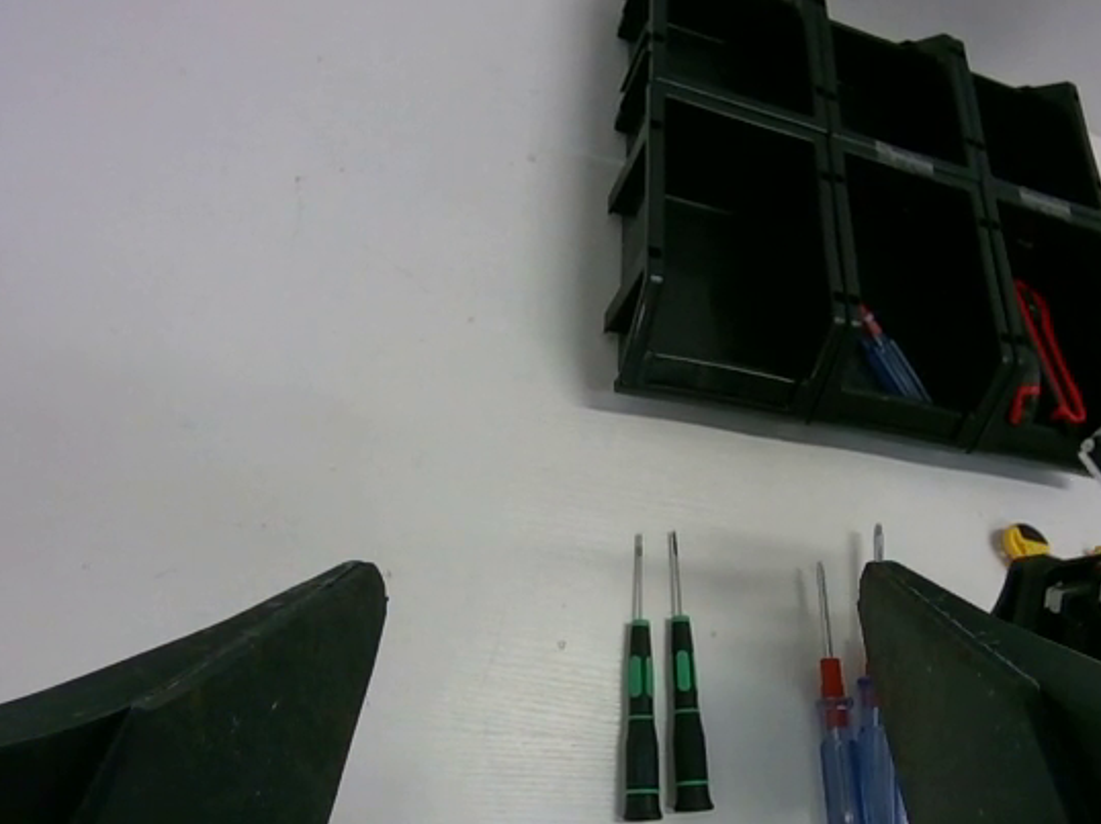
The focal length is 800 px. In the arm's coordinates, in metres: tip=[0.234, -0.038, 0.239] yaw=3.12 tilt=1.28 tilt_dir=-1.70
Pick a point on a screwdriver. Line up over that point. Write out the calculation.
Screwdriver: pixel (641, 737)
Where the gripper would land: (453, 716)
Error right in the picture ≈ 0.089 m
Error up in the picture ≈ -0.008 m
Picture right, in the arm's axes = (cos(yaw), sin(yaw)) = (cos(3.12), sin(3.12)) = (-1.000, 0.022)
Picture up, in the arm's axes = (-sin(yaw), cos(yaw)) = (-0.022, -1.000)
Move = error right × picture right + error up × picture up = 0.089 × (-1.000, 0.022) + (-0.008) × (-0.022, -1.000) = (-0.089, 0.010) m
Target = tip + move = (0.234, -0.038) + (-0.089, 0.010) = (0.145, -0.028) m
Length of the move = √((-0.089)² + 0.010²) = 0.090 m
Already lined up (within 0.02 m)? 0.090 ≥ 0.02, so no
